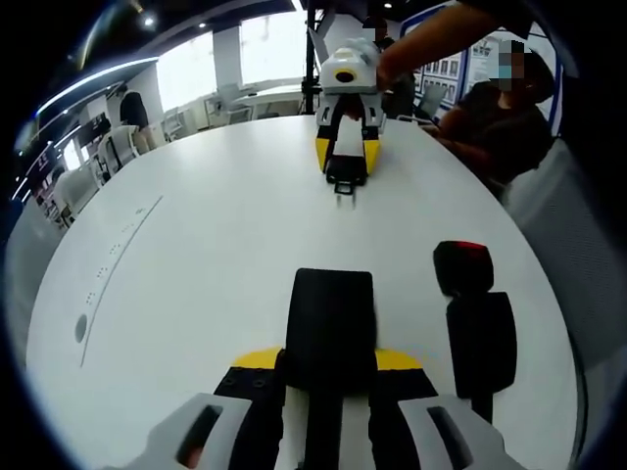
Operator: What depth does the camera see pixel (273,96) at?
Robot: 1.391m.
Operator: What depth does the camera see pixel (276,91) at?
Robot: 1.493m.
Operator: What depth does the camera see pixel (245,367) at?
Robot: 0.080m.
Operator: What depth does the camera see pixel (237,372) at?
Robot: 0.076m.
